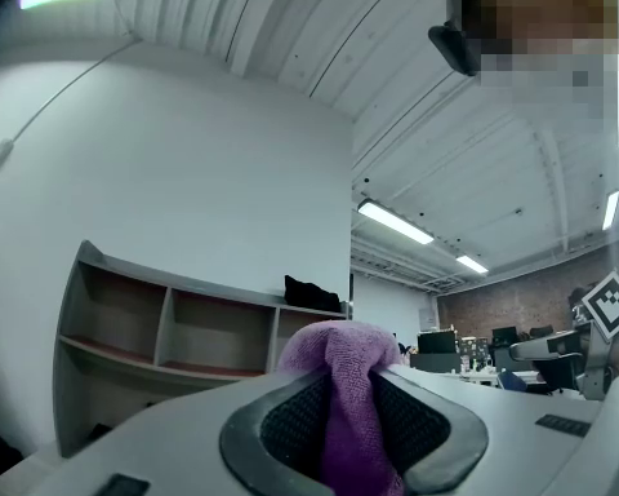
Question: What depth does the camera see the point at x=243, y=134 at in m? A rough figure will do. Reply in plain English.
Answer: Around 1.0 m.

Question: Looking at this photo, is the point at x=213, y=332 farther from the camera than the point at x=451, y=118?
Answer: No.

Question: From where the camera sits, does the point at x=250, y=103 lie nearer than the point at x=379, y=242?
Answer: Yes.

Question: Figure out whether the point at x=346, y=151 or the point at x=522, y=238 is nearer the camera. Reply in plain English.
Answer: The point at x=346, y=151 is closer.

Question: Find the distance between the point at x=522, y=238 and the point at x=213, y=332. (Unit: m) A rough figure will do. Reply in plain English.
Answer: Roughly 4.6 m in a straight line.

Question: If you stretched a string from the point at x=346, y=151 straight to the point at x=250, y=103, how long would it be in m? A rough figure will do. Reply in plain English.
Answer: Somewhere around 0.7 m.

